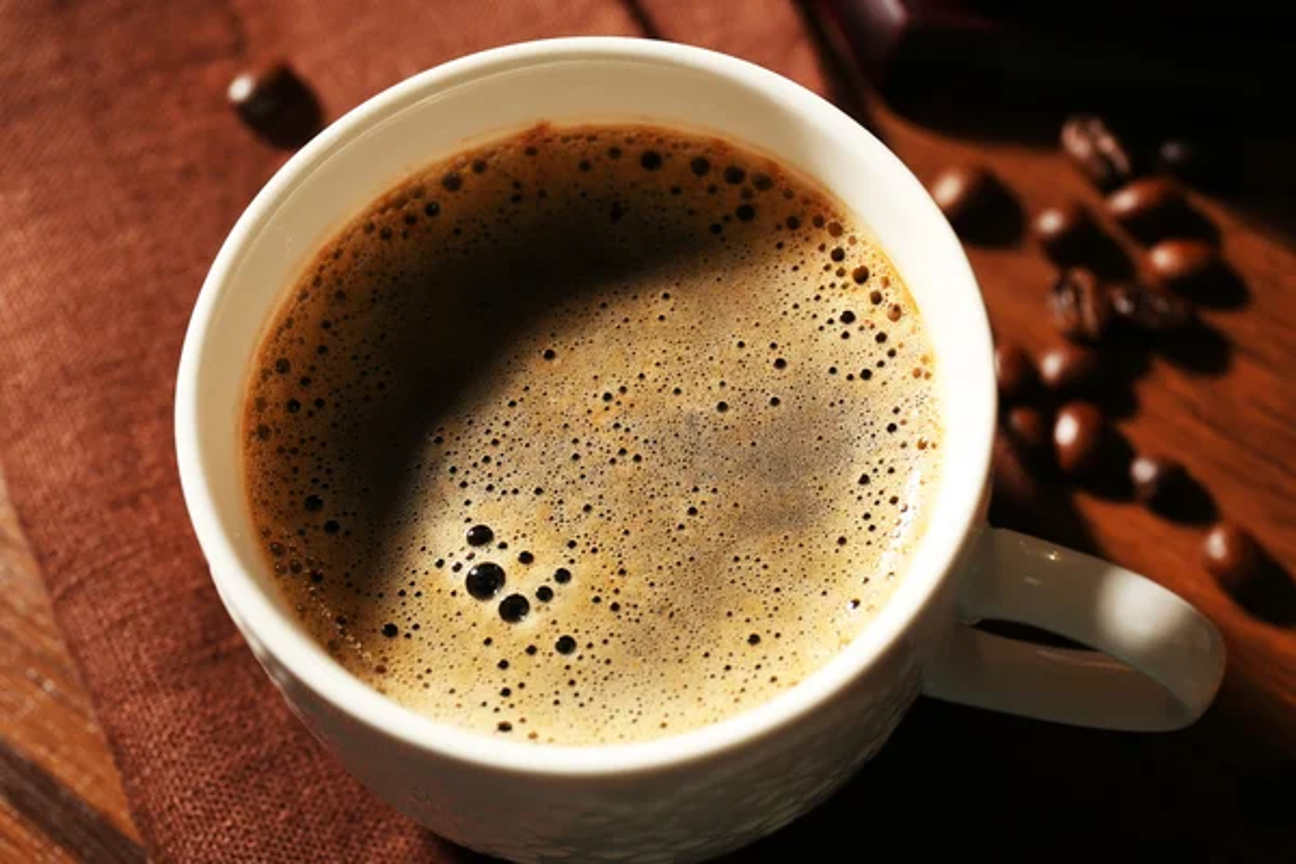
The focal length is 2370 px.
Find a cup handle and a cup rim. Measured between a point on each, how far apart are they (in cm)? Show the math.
Cup handle: pixel (1087, 612), depth ~ 25.6 cm
Cup rim: pixel (474, 744), depth ~ 24.1 cm
Gap in the image plane ~ 6.6 cm
Depth gap = 25.6 - 24.1 = 1.5 cm
Total distance = sqrt(gap in the image plane**2 + depth gap**2) = sqrt(6.6**2 + 1.5**2) = 6.8 cm
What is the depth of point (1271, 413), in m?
0.33
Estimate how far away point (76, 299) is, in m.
0.33
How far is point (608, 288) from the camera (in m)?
0.29
